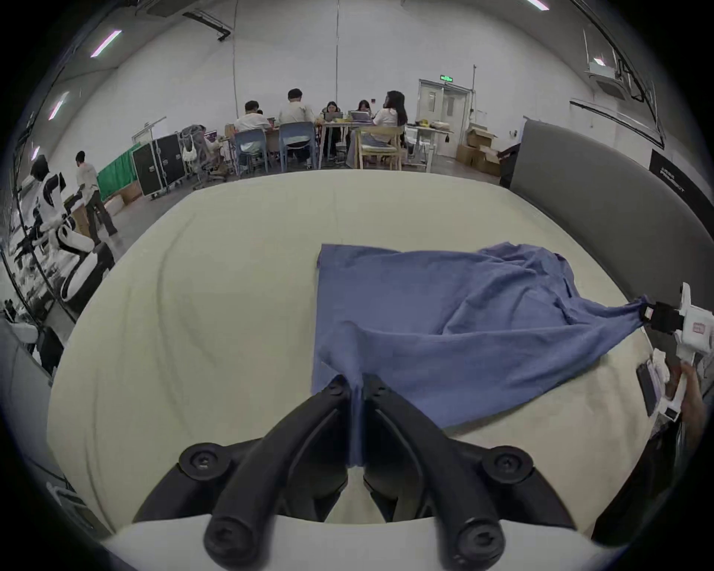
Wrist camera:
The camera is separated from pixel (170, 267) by 0.4 m.
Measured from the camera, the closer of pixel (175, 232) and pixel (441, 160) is pixel (175, 232).
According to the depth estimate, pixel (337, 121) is 2.8 m from the camera.
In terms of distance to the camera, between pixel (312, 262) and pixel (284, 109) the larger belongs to pixel (284, 109).
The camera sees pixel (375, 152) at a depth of 2.3 m.
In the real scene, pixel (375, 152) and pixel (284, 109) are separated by 1.4 m, point to point.
